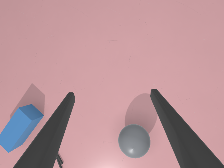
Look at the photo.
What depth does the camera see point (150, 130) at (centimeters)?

33.3

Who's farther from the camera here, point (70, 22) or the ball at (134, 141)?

point (70, 22)

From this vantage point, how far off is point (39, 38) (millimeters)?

374

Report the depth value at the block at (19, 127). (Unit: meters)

0.353

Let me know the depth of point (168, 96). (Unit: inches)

12.6

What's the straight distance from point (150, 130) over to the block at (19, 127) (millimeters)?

308

